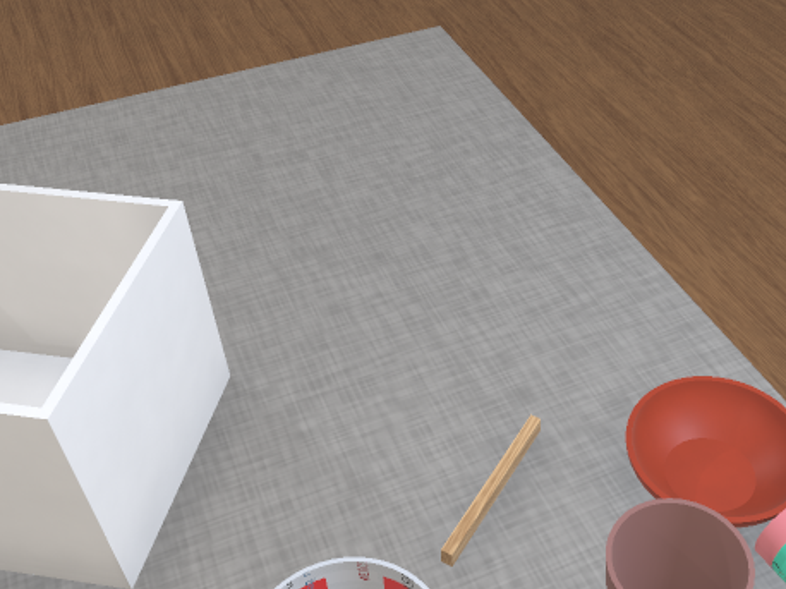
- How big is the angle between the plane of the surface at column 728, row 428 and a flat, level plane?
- 38°
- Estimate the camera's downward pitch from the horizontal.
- 43°
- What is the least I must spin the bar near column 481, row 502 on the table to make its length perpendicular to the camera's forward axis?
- 57°
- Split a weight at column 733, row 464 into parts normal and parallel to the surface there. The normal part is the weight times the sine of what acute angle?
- 90°
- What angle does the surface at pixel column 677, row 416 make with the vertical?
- 46°
